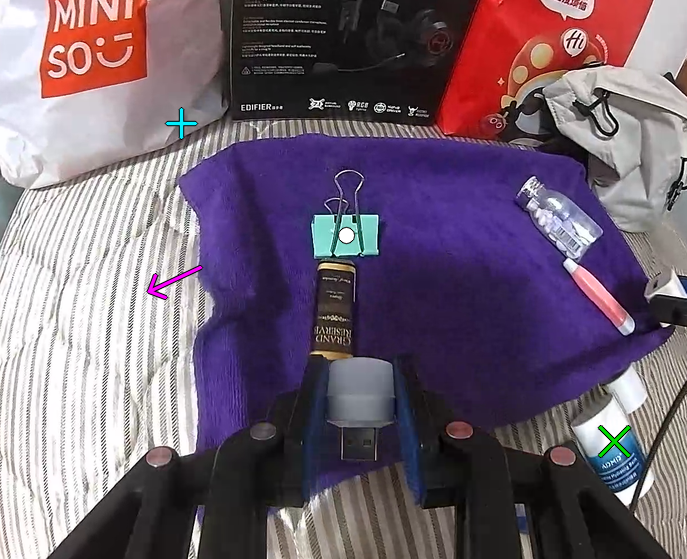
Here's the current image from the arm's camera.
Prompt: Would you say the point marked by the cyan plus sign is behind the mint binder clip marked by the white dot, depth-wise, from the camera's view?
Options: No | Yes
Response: Yes

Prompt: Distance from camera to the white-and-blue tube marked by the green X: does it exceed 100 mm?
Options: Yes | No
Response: Yes

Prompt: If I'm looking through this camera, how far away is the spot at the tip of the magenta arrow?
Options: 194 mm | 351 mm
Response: 194 mm

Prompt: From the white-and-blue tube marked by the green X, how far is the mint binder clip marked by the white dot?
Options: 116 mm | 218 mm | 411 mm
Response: 218 mm

